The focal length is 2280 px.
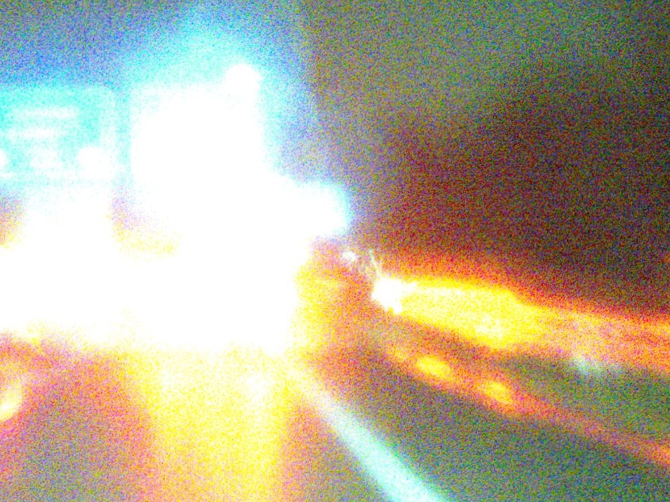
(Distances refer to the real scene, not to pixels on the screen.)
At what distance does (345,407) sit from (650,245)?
1417cm

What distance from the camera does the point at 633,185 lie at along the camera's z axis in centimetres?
3879

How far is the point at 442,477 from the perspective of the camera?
16.1m

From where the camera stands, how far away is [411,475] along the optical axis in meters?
16.2

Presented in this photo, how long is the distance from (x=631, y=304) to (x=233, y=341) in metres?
7.09

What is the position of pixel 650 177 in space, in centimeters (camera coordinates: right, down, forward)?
(529, -122, 3853)

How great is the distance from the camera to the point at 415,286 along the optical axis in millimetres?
61957

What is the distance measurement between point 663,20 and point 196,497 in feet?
83.1

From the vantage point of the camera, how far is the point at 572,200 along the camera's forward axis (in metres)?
39.0

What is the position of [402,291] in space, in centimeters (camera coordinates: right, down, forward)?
(182, 111, 6212)

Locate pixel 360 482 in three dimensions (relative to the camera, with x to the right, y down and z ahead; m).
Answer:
(0.18, 1.63, 16.10)

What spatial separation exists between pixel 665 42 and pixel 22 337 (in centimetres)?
1182

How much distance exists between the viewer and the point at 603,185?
38733 mm

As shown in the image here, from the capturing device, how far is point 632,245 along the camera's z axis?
37.5 m

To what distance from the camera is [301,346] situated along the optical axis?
35.3 meters

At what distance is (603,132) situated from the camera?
38.5 metres

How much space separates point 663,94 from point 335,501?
77.5ft
